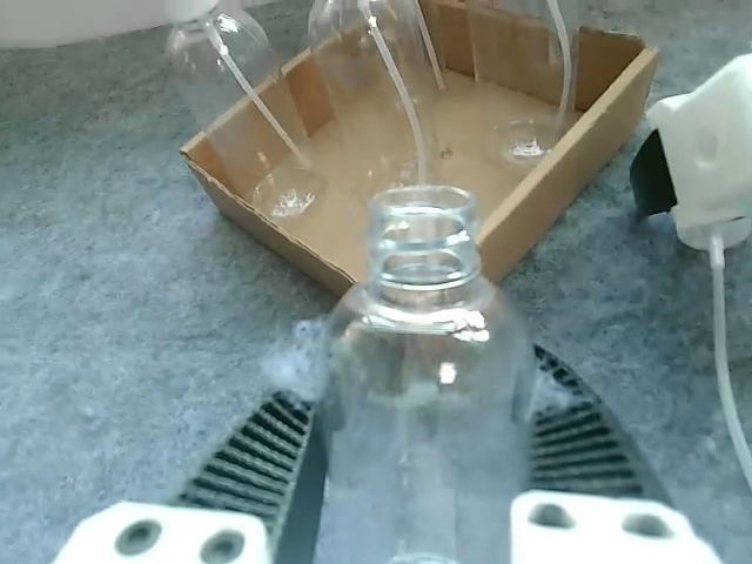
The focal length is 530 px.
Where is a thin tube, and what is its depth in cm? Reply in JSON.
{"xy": [717, 241], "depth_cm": 18.9}
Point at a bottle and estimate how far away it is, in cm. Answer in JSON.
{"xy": [228, 75], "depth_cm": 21.2}
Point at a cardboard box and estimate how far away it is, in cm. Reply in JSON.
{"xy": [521, 202], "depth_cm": 18.3}
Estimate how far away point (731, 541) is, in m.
0.148
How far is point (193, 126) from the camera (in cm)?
33.9
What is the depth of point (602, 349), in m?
0.188
